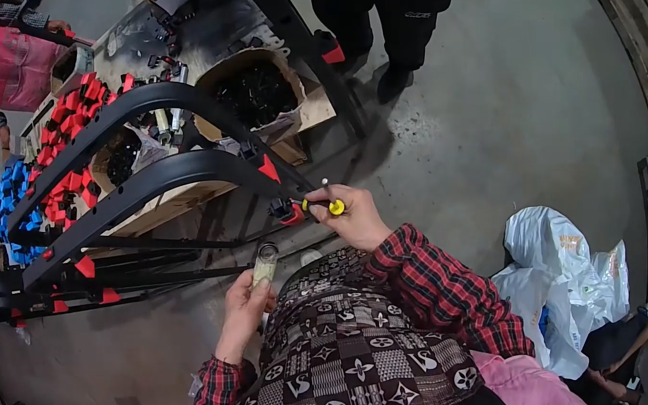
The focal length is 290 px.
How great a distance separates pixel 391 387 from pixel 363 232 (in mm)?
195

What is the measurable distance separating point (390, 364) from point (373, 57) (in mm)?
1308

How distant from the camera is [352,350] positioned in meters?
0.230

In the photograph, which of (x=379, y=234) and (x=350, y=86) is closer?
(x=379, y=234)

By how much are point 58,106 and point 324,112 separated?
766 millimetres

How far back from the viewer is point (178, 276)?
4.540 feet

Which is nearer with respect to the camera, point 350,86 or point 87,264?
point 87,264

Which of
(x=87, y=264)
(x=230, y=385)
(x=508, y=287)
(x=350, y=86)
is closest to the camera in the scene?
(x=230, y=385)

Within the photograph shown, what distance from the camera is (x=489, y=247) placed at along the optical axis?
1.198 meters

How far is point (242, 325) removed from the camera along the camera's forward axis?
354mm

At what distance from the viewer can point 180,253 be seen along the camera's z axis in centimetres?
136.9

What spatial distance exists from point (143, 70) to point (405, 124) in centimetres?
102.3

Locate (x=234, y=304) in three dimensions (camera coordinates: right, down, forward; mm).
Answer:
(-119, 138, 364)

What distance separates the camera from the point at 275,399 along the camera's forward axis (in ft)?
0.647

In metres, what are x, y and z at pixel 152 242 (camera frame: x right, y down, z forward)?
(-0.940, 0.215, 1.403)

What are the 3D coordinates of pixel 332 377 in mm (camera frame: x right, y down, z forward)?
(11, 138, 204)

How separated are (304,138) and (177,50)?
78.4 cm

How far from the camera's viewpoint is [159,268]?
142.2cm

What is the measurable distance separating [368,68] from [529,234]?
3.324ft

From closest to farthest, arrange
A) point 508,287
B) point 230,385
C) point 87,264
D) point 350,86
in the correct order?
point 230,385, point 87,264, point 508,287, point 350,86

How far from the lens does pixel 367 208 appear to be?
0.357 metres

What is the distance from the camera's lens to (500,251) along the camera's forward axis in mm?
1199

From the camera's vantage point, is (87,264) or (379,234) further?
(87,264)
